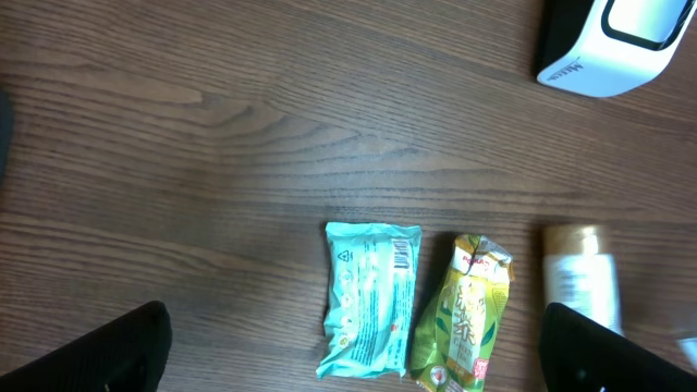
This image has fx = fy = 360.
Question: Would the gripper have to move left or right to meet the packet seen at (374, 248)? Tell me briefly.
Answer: Right, that's it.

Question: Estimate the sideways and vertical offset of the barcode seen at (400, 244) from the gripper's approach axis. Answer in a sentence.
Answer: It's 4.2 cm to the right and 9.3 cm down in the gripper's frame.

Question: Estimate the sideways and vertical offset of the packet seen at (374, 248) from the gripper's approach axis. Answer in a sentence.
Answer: To line the gripper up with the packet seen at (374, 248) in its own frame, it should move 1.9 cm to the right and 9.2 cm down.

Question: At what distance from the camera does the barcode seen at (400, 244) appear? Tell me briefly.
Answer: Estimated at 29.6 cm.

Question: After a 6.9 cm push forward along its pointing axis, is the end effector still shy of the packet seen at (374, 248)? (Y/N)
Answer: Y.

